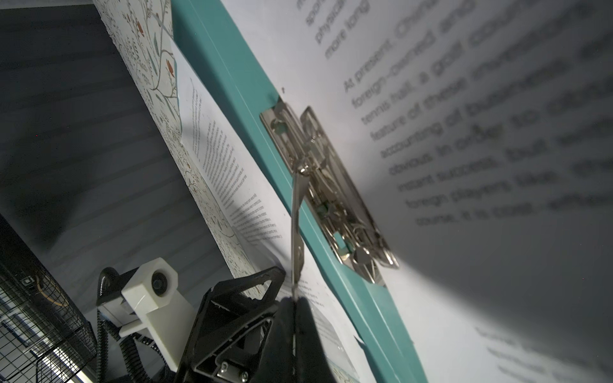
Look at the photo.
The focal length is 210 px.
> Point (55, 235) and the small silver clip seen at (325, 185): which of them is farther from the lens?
When point (55, 235) and the small silver clip seen at (325, 185) are compared by camera distance, the farther is point (55, 235).
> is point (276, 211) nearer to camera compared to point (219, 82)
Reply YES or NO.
NO.
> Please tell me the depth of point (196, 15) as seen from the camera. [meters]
The photo places point (196, 15) at a depth of 0.118m.
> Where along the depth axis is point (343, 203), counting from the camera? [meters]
The distance between the lens and point (343, 203) is 0.094m.
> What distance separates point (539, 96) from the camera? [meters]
The camera sees point (539, 96) at a depth of 0.039m.
